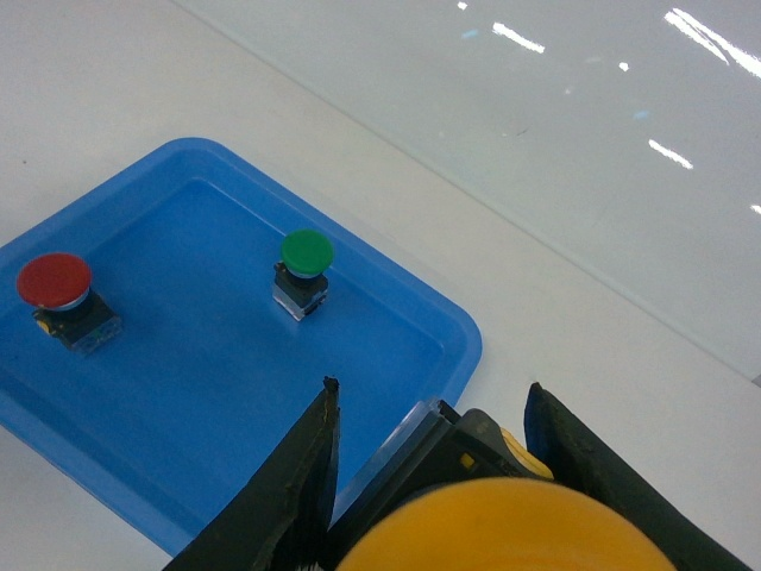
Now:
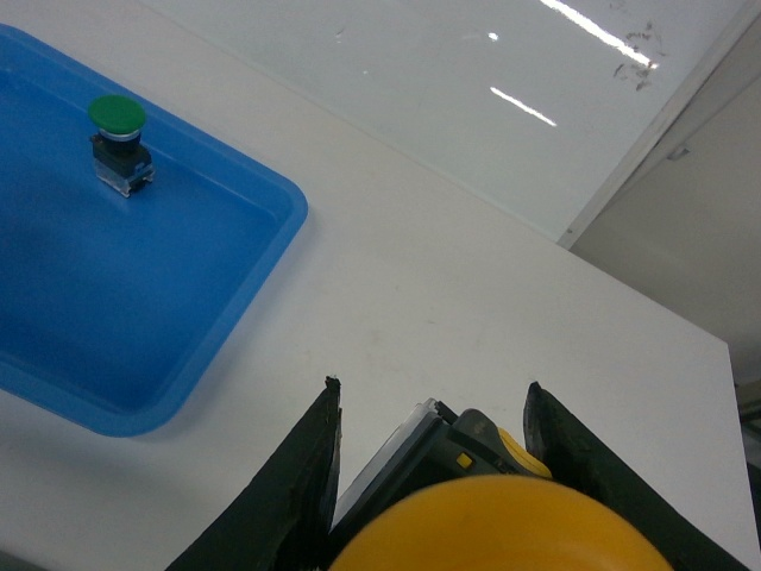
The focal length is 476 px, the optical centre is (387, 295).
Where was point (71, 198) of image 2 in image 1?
[249, 320]
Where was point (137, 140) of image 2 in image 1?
[319, 275]
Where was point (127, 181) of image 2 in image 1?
[303, 309]
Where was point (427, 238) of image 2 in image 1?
[604, 372]
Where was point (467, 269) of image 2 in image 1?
[650, 414]
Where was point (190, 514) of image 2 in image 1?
out of view
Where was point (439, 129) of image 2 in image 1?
[623, 239]
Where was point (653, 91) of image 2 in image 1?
out of view
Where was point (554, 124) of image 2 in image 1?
out of view
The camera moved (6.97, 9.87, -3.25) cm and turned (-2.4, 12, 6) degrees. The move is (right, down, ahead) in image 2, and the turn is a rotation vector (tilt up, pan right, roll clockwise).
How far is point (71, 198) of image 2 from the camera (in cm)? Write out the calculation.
Match in image 1: (249, 320)
Lens distortion: small
Without the rotation = (249, 320) rotated by (2.4, -12, -6) degrees = (135, 322)
Disparity in y = 322 - 198 = 124 px
Pixels from centre = 322 - 295 = 27 px
Depth = (focal length * move down - pixels from centre * move ahead) / disparity = (476 * 9.87 - 27 * (-3.25)) / 124 = (4698.12 - (-87.75)) / 124 = 4785.87 / 124 = 38.6 cm
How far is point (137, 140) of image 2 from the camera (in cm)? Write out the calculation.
Match in image 1: (319, 275)
Lens distortion: small
Without the rotation = (319, 275) rotated by (2.4, -12, -6) degrees = (209, 266)
Disparity in y = 266 - 140 = 126 px
Pixels from centre = 266 - 295 = -29 px
Depth = (focal length * move down - pixels from centre * move ahead) / disparity = (476 * 9.87 - (-29) * (-3.25)) / 126 = (4698.12 - 94.25) / 126 = 4603.87 / 126 = 36.5 cm
